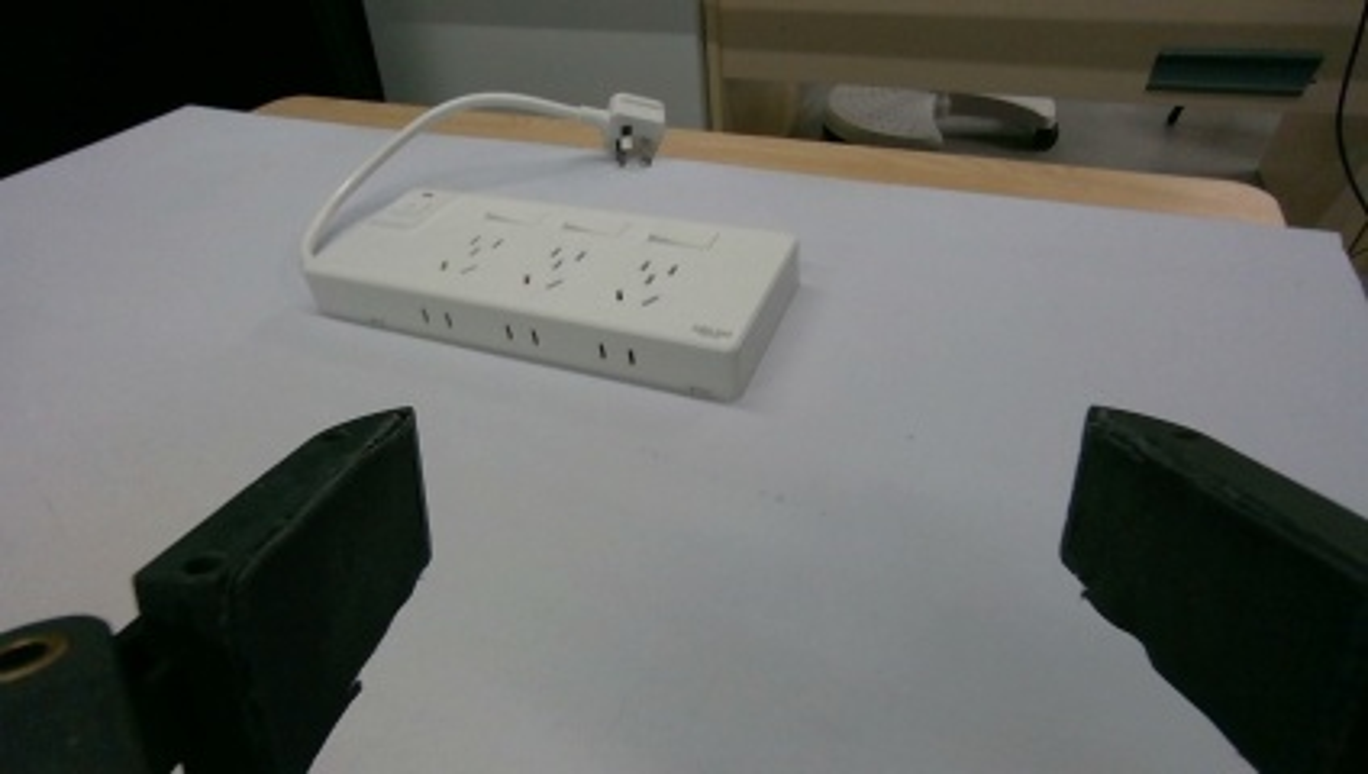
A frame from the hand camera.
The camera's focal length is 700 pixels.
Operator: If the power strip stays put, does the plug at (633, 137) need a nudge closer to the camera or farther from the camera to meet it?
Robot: Closer.
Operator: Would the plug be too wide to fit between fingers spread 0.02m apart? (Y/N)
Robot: Y.
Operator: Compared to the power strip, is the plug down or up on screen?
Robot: Up.
